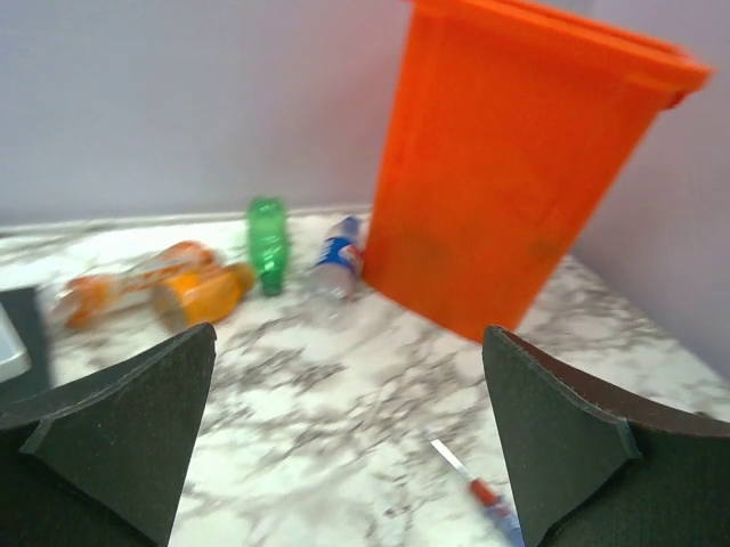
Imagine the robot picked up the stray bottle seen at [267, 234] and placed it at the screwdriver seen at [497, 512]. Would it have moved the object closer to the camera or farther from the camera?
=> closer
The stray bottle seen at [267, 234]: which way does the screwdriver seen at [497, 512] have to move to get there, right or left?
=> left
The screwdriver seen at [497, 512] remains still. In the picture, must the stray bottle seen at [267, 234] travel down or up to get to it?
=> down
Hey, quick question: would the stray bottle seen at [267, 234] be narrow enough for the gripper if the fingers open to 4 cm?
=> nope
